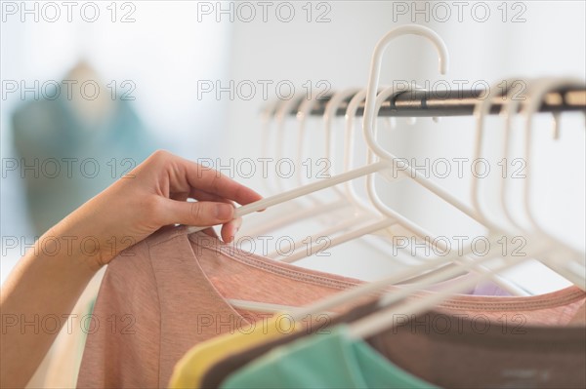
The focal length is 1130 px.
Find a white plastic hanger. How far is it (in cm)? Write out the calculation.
Pixel: (368, 111)
Opposite edges: (200, 230), (440, 39)
Size in pixels = sqrt((440 - 200)**2 + (230 - 39)**2) = 307 px
True size ~ 27.6 cm
Distance from the camera = focal length * true size / size in pixels = 1130 * 27.6 / 307 = 101.6 cm
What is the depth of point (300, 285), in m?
1.055
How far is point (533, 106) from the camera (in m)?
0.901
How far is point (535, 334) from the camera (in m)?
0.858
